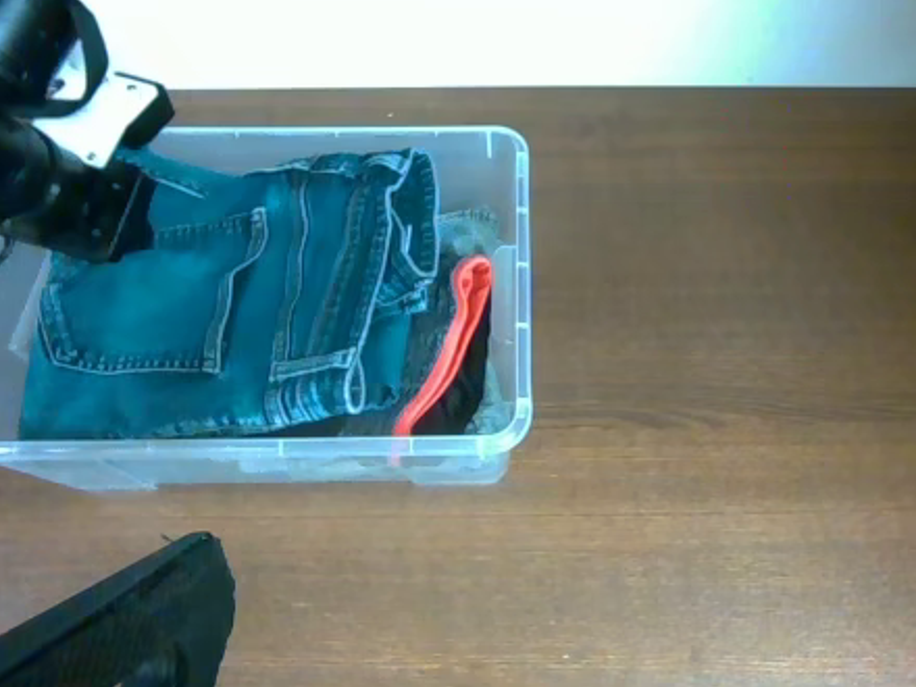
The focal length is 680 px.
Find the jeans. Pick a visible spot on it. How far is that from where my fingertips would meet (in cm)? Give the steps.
Where the fingertips would meet: at (550, 570), depth ~ 9.5 cm
Jeans: at (236, 334), depth ~ 47.6 cm
Ahead = object depth - fingertip depth = 47.6 - 9.5 = 38.1 cm
Right of the fingertips ~ -22.3 cm
Down from the fingertips ~ -2.7 cm
Distance = sqrt(ahead**2 + right**2 + down**2) = sqrt(38.1**2 + (-22.3)**2 + (-2.7)**2) = 44.2 cm
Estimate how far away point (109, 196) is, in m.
0.434
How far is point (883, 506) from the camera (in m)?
0.544
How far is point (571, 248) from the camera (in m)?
0.666
